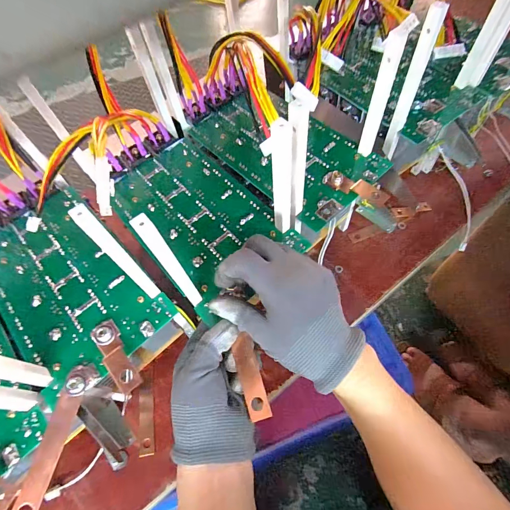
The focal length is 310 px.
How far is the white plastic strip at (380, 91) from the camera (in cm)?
31.4
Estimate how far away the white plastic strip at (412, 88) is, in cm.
34.5
